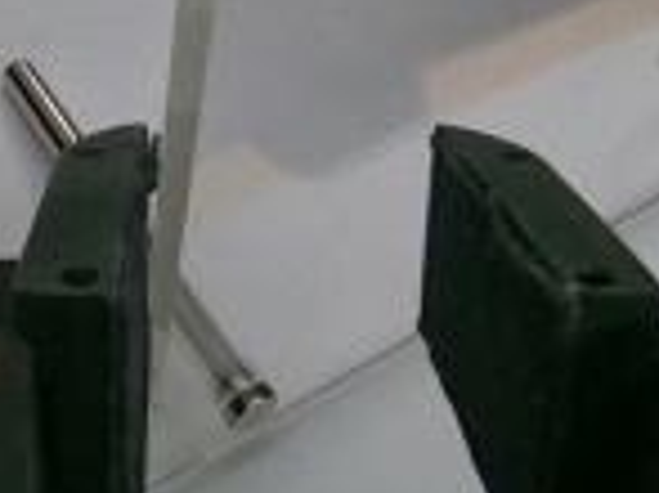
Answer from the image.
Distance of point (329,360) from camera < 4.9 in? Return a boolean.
False
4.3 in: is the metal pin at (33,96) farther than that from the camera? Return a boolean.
True
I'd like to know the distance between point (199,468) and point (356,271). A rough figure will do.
2 in.
